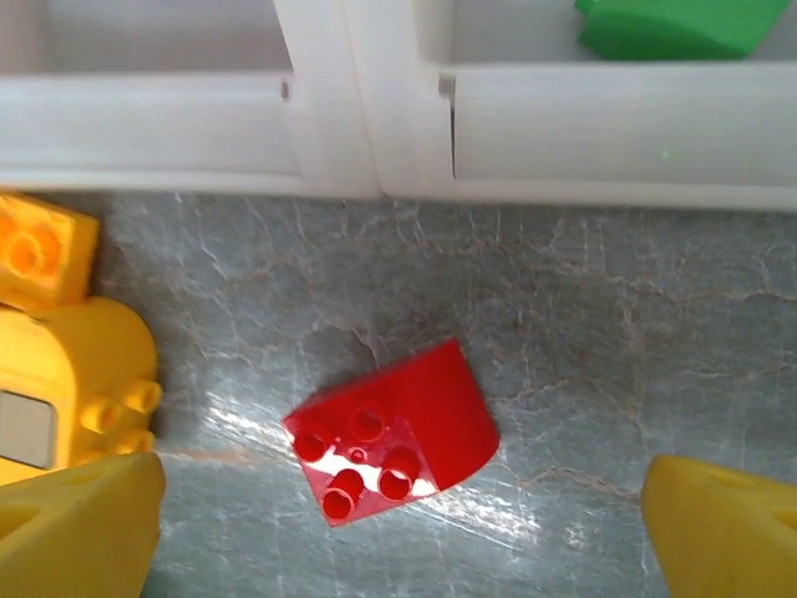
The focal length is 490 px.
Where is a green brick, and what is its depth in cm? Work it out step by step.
Location: (673, 25)
Opposite edges: (582, 30), (768, 30)
Size in pixels = 768 - 582 = 186 px
Physical size: about 3.6 cm
Distance = focal length * physical size / size in pixels = 490 * 3.6 / 186 = 9.5 cm
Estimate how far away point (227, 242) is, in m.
0.143
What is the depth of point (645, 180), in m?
0.090
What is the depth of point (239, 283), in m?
0.144
